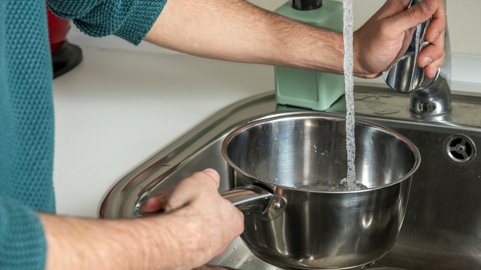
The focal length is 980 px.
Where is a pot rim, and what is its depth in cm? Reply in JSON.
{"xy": [319, 116], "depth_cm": 104.9}
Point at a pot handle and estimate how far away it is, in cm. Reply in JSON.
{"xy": [256, 201], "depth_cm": 89.1}
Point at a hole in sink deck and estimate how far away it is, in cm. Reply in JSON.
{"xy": [460, 148], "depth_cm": 108.7}
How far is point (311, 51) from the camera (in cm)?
110.0
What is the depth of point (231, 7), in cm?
112.7
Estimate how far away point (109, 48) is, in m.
1.432
